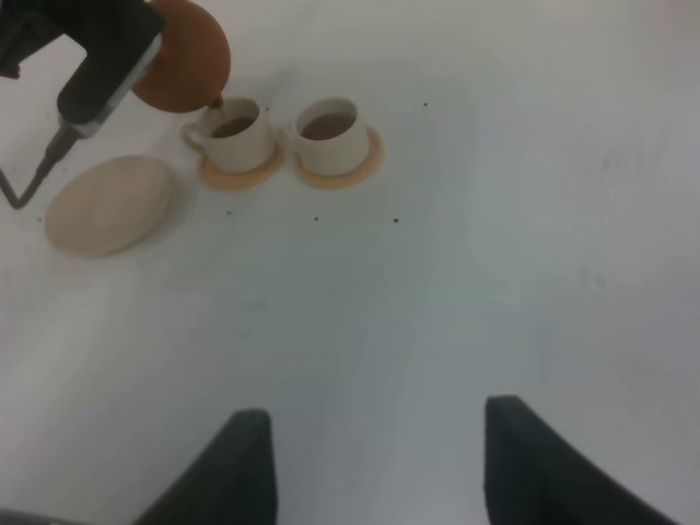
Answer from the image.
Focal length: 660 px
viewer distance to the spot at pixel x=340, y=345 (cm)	39
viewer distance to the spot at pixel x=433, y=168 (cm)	47
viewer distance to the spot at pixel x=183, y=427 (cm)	37
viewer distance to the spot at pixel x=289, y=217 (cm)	47
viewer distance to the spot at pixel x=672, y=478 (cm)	10
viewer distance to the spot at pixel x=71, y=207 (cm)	53
